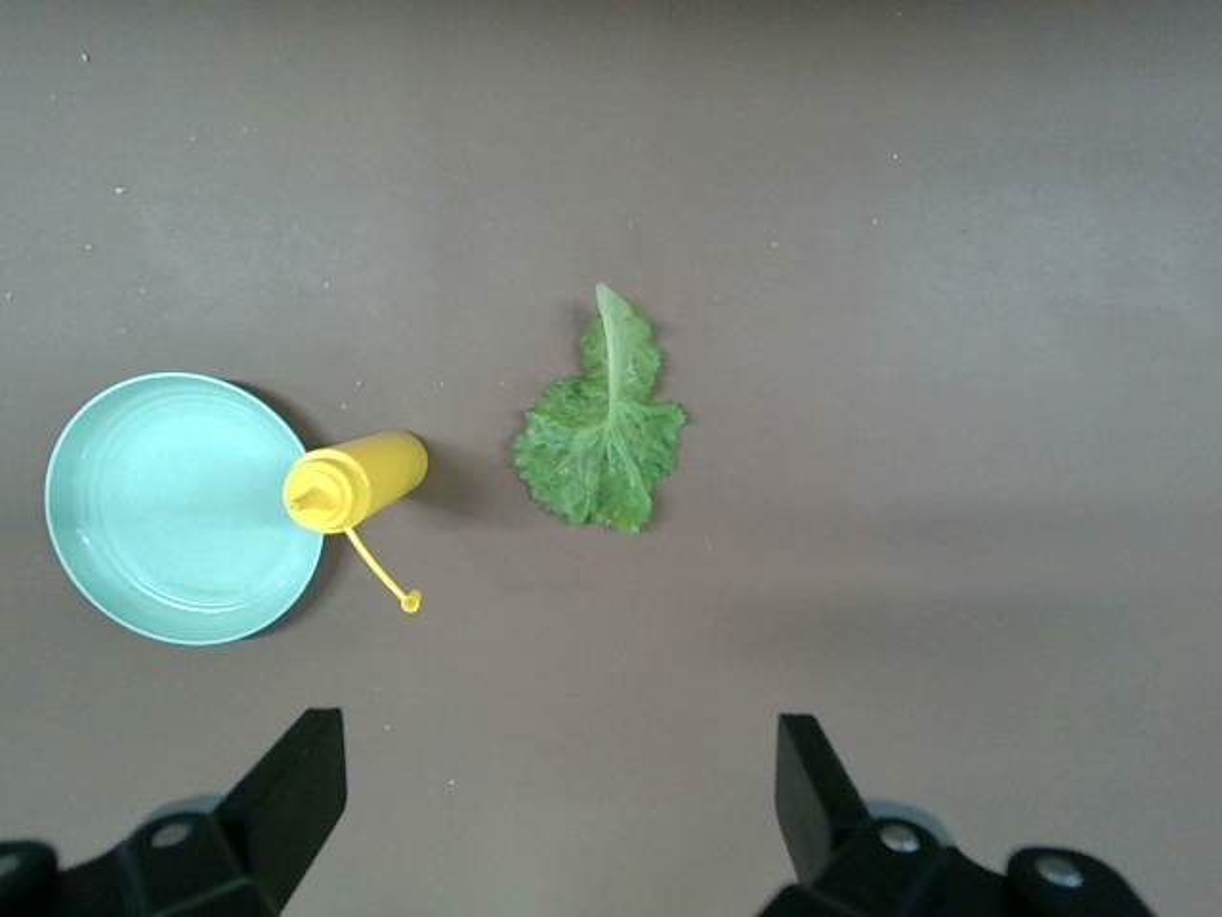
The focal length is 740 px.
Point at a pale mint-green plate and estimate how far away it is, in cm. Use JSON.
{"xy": [176, 535], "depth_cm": 54.5}
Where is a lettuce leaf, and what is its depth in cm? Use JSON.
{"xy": [596, 444], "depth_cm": 52.5}
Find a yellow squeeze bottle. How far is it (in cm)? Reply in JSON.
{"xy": [337, 486], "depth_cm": 39.1}
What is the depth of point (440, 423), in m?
0.539
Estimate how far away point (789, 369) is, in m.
0.534
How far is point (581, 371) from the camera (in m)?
0.533
